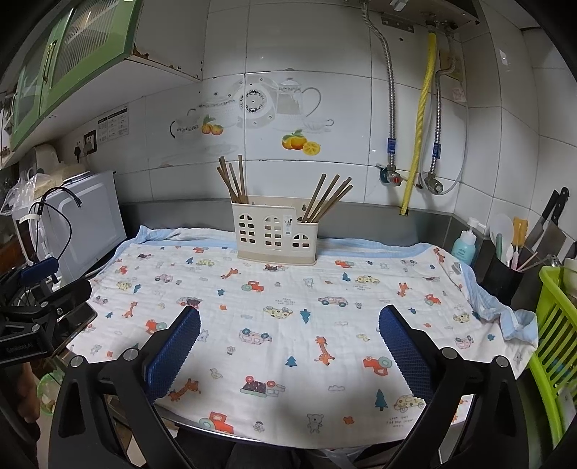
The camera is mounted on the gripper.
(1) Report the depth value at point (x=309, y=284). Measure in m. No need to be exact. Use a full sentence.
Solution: In this image, the depth of point (x=309, y=284) is roughly 0.46m.
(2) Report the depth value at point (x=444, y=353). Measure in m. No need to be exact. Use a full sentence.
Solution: In this image, the depth of point (x=444, y=353) is roughly 0.06m.
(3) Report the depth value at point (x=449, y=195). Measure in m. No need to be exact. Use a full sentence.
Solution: In this image, the depth of point (x=449, y=195) is roughly 0.56m.
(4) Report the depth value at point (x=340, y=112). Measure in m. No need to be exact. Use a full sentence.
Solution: In this image, the depth of point (x=340, y=112) is roughly 0.49m.
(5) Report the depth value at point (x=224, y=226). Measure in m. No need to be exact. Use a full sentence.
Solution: In this image, the depth of point (x=224, y=226) is roughly 0.63m.
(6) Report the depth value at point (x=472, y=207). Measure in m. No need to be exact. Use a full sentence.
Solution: In this image, the depth of point (x=472, y=207) is roughly 0.48m.
